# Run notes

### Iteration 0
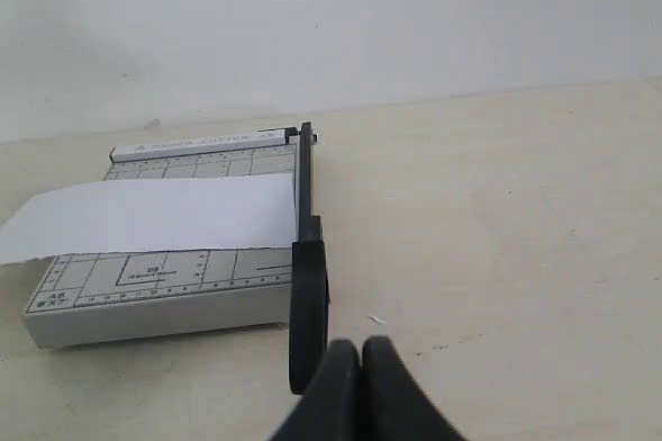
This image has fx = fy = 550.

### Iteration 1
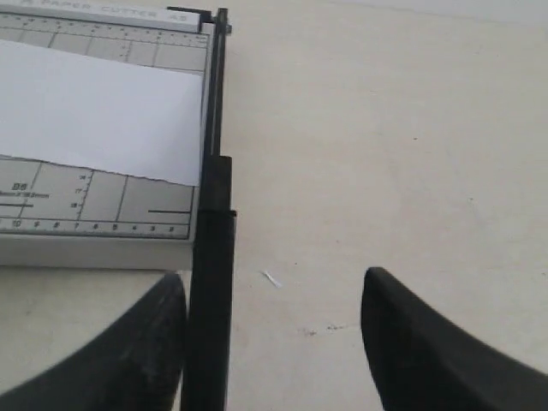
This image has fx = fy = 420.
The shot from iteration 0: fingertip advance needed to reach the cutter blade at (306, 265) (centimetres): 20.0
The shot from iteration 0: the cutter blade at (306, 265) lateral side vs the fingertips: left
